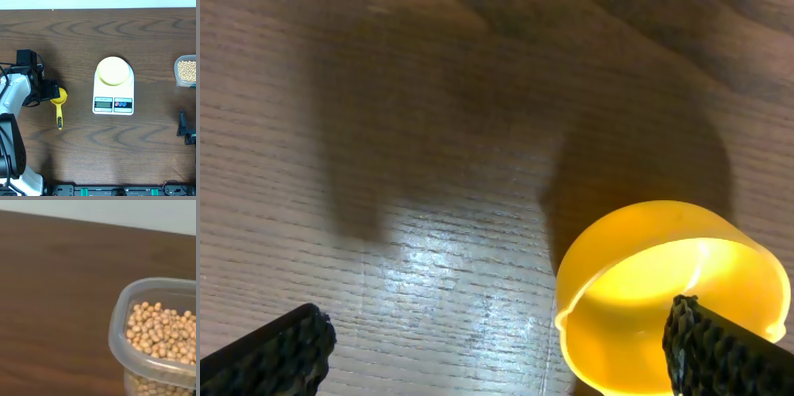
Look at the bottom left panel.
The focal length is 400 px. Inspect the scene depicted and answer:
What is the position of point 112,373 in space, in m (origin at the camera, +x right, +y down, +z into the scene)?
(0.014, 0.065, 0.344)

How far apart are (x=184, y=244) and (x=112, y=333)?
335 millimetres

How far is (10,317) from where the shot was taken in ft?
1.331

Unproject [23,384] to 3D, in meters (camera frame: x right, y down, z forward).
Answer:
(-0.059, 0.070, 0.331)

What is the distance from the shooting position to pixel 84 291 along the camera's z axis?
450mm

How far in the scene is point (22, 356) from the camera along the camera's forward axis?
36.0cm

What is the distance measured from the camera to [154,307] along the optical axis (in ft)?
1.080

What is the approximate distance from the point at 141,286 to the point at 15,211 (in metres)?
0.367

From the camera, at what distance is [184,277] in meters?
0.491

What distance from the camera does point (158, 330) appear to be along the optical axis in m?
0.306

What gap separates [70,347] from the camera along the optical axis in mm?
371

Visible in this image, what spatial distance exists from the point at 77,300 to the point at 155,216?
0.764 ft

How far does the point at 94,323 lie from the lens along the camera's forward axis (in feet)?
1.320

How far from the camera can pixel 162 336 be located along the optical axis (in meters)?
0.298

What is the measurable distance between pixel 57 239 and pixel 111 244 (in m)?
0.075

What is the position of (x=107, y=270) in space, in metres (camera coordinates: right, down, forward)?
(0.014, -0.035, 0.496)
